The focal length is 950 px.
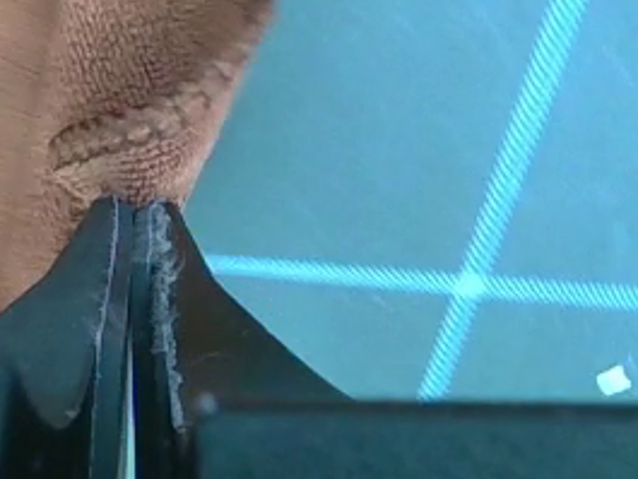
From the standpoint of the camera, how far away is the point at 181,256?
12.0cm

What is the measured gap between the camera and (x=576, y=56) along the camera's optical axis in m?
0.205

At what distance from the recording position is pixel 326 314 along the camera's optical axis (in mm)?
214

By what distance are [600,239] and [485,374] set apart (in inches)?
1.62

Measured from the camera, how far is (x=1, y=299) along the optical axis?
185mm

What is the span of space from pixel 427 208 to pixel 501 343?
4.4cm

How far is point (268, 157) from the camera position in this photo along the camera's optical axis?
0.629 feet

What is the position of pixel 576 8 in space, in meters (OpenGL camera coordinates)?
(0.052, 0.048, -0.200)

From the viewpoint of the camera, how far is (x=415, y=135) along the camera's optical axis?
20.1cm

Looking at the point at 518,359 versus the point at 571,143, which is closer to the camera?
the point at 571,143

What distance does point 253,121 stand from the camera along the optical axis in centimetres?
18.7

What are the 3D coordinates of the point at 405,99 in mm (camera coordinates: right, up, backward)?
(17, 29, -196)

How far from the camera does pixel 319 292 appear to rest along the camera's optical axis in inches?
8.32

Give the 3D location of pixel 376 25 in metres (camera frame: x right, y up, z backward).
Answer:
(0.011, 0.042, -0.186)

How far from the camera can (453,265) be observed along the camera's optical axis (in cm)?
22.0

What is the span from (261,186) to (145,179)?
0.055 m

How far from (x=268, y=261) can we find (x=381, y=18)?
5.6 cm

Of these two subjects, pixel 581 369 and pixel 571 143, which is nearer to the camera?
pixel 571 143

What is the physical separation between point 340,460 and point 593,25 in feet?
0.605

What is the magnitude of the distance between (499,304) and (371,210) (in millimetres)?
43
